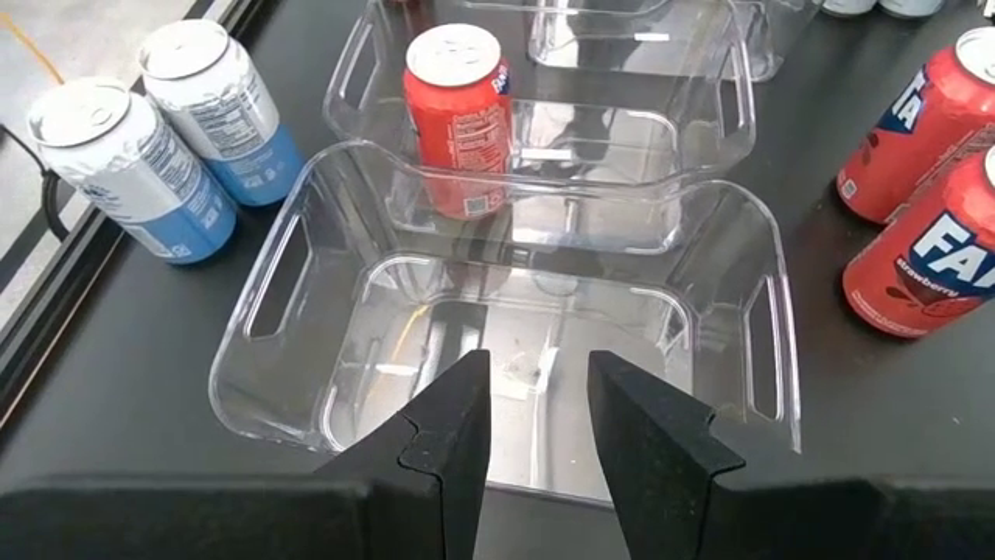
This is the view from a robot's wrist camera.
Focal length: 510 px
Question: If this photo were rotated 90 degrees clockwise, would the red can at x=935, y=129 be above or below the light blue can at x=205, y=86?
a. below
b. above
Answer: a. below

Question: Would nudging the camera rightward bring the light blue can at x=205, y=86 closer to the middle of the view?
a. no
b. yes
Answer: a. no

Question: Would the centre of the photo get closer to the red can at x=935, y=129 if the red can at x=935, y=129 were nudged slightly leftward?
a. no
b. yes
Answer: b. yes

